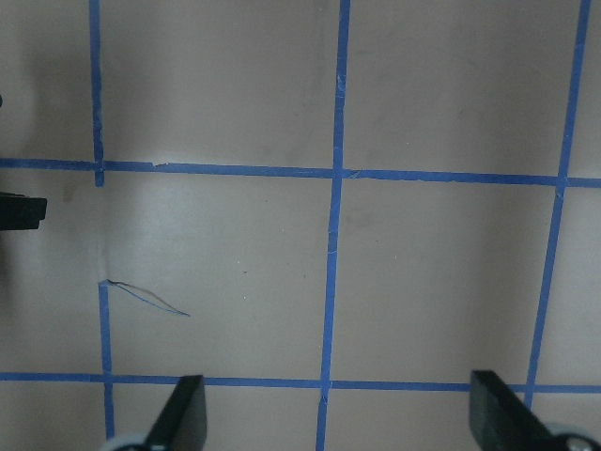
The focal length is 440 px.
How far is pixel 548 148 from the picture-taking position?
0.456 meters

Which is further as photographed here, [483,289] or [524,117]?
[483,289]

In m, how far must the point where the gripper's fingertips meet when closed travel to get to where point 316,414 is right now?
0.385

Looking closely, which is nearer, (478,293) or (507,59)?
(507,59)

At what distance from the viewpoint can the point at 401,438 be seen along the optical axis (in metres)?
0.517

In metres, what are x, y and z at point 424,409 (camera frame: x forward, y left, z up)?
(0.511, -0.143, -0.215)

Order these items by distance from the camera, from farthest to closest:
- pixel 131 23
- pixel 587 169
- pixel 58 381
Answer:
pixel 58 381 > pixel 587 169 > pixel 131 23

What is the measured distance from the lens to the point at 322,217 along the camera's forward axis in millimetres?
465

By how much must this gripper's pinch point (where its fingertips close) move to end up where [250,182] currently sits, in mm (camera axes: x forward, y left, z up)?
(296, 66, 102)

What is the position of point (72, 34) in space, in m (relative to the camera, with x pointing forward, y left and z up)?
(0.425, 0.225, 0.187)

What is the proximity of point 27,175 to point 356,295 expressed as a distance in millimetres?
369

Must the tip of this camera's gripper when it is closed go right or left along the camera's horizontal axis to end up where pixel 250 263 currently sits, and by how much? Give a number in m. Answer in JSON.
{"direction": "left", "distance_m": 0.068}

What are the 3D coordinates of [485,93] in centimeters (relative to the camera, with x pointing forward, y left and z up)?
(44.4, -18.6, 13.4)

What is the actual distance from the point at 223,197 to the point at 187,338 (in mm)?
165

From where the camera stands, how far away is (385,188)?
46.0cm

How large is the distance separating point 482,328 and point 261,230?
0.890 ft

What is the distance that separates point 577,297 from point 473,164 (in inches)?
7.73

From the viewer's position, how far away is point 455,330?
0.493 m

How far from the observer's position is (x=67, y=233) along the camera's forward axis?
0.463 m

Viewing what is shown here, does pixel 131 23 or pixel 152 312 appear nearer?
pixel 131 23

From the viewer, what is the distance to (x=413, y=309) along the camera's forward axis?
487 mm

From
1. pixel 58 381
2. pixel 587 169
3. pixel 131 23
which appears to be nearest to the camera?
pixel 131 23

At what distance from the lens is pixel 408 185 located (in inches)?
18.13

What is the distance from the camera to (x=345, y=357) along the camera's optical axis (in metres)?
0.496

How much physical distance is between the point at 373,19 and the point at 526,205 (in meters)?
0.251

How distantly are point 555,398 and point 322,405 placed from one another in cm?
27.5

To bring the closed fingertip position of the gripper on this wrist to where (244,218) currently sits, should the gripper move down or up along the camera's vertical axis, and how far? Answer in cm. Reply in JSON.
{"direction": "up", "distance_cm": 6.5}
